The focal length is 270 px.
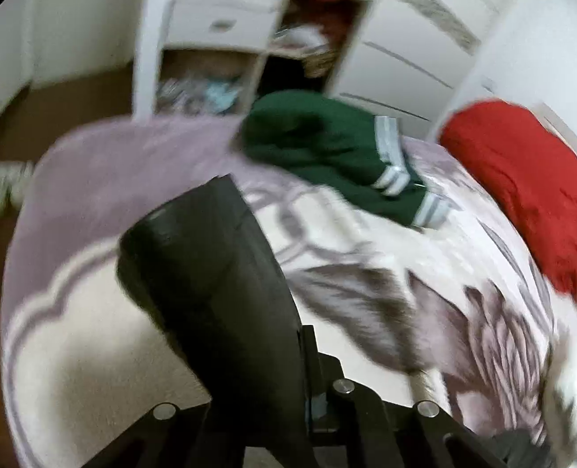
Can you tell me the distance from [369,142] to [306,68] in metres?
0.911

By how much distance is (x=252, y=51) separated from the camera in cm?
90.6

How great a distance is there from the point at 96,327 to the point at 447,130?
1.230 metres

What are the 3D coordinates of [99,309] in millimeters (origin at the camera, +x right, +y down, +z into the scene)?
(-168, 62, 190)

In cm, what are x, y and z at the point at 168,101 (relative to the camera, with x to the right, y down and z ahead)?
(-48.2, -54.8, 93.1)

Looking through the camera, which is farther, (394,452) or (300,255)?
(300,255)

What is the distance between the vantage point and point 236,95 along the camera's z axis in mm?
1091

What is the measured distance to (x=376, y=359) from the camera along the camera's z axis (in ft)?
0.784

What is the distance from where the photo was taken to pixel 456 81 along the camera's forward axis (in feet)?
4.227

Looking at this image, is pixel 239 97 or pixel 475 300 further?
pixel 239 97

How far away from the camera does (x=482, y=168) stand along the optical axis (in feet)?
2.526

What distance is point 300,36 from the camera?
0.953 meters

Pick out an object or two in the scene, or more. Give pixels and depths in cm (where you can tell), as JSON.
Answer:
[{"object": "red garment", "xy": [530, 191]}, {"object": "jacket", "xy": [210, 271]}, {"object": "blanket", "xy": [112, 359], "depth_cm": 16.9}]

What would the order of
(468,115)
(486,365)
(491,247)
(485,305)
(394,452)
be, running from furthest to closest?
1. (468,115)
2. (491,247)
3. (485,305)
4. (486,365)
5. (394,452)

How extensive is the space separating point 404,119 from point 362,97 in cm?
42.1

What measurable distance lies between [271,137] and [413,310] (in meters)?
0.311

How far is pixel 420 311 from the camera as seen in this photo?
0.295m

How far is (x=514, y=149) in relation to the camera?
716 mm
